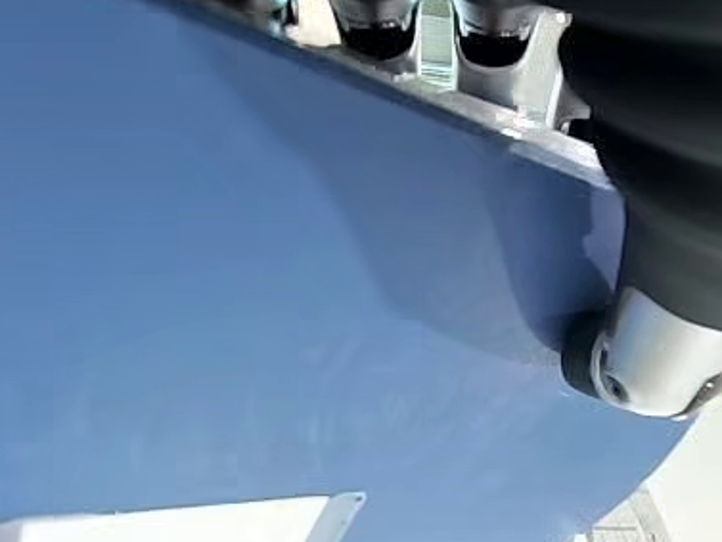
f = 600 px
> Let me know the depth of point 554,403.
12.3 centimetres
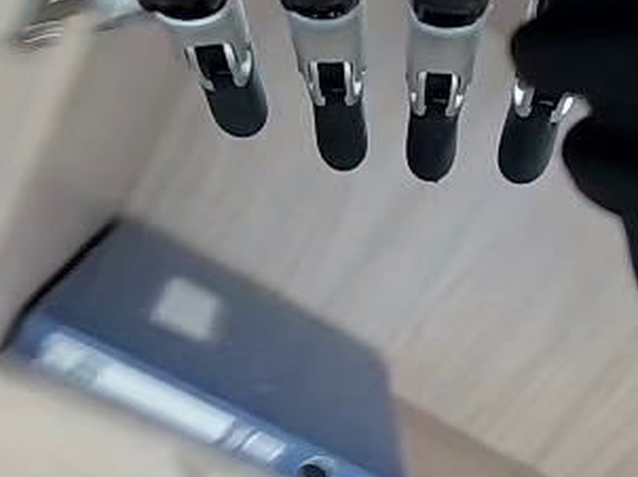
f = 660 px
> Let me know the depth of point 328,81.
17.4 centimetres
